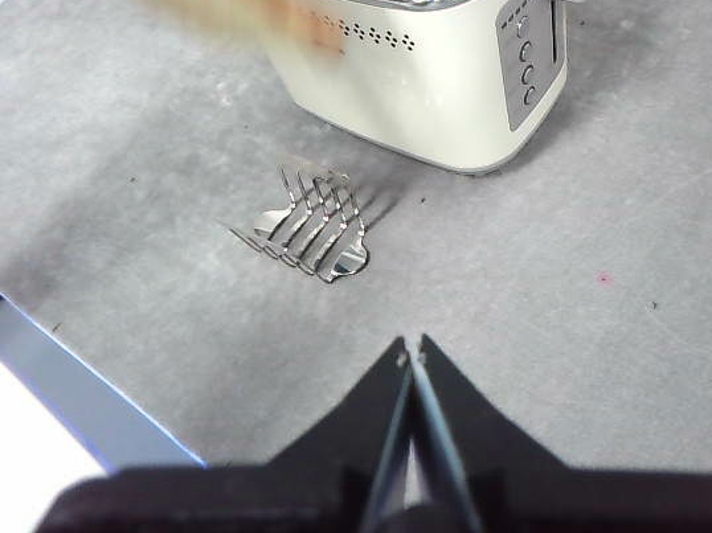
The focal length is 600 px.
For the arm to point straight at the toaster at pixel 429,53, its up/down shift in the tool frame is 43 millimetres up.
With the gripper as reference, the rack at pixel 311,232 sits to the left.
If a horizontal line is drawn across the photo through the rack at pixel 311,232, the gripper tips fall below it.
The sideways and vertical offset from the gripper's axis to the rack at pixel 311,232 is 86 millimetres left and 107 millimetres down.
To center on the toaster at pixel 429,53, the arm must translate right.
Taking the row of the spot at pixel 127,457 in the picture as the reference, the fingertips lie above it.
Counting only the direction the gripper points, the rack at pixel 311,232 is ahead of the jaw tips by 366 millimetres.
